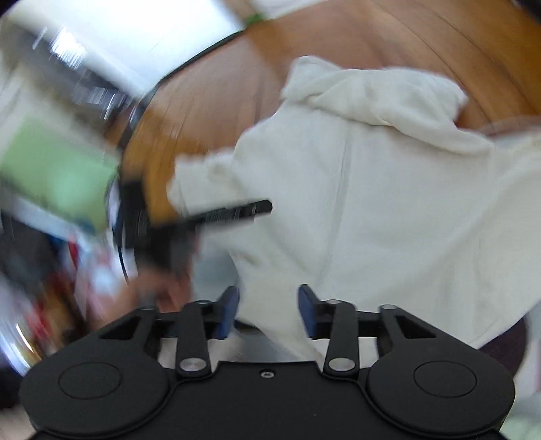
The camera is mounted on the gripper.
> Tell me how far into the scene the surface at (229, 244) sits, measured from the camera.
38.3cm.
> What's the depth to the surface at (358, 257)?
28.8cm.
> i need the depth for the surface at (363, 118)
34.1cm.
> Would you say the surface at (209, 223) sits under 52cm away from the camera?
Yep.
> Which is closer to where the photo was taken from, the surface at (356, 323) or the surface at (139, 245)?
The surface at (356, 323).
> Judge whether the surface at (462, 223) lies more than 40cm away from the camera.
Nope.
